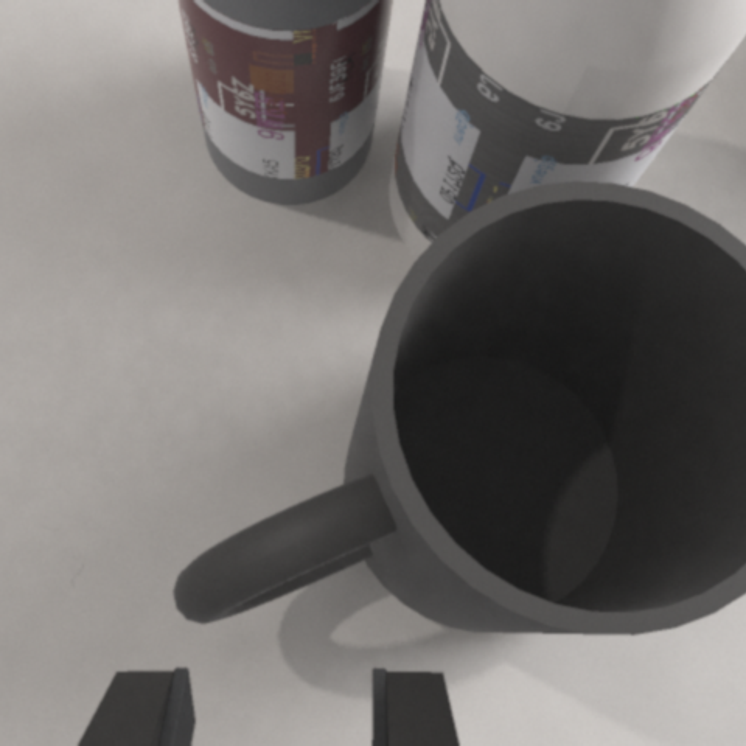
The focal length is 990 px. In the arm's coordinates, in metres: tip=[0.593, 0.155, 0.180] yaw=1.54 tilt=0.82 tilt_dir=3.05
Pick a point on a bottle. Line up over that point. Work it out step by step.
Bottle: pixel (547, 97)
Where the gripper would land if lowered straight down: (290, 662)
Gap right in the picture ~ 0.039 m
Gap up in the picture ~ 0.089 m
Picture right, in the arm's axes = (cos(yaw), sin(yaw)) = (cos(1.54), sin(1.54)) = (0.031, 1.000)
Picture up, in the arm's axes = (-sin(yaw), cos(yaw)) = (-1.000, 0.031)
Move = gap right * picture right + gap up * picture up = 0.039 * (0.031, 1.000) + 0.089 * (-1.000, 0.031) = (-0.088, 0.042) m
New position = tip + move = (0.593, 0.155) + (-0.088, 0.042) = (0.505, 0.197) m
Length of the move = sqrt((-0.088)**2 + 0.042**2) = 0.098 m
Lined up already (within 0.02 m)? 0.098 >= 0.02, so no
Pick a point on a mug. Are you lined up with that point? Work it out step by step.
Mug: pixel (561, 429)
Where the gripper would land if lowered straight down: (290, 662)
Gap right in the picture ~ 0.062 m
Gap up in the picture ~ 0.053 m
Picture right, in the arm's axes = (cos(yaw), sin(yaw)) = (cos(1.54), sin(1.54)) = (0.031, 1.000)
Picture up, in the arm's axes = (-sin(yaw), cos(yaw)) = (-1.000, 0.031)
Move = gap right * picture right + gap up * picture up = 0.062 * (0.031, 1.000) + 0.053 * (-1.000, 0.031) = (-0.051, 0.064) m
New position = tip + move = (0.593, 0.155) + (-0.051, 0.064) = (0.542, 0.219) m
Length of the move = sqrt((-0.051)**2 + 0.064**2) = 0.082 m
Lined up (within 0.02 m)? 0.082 >= 0.02, so no
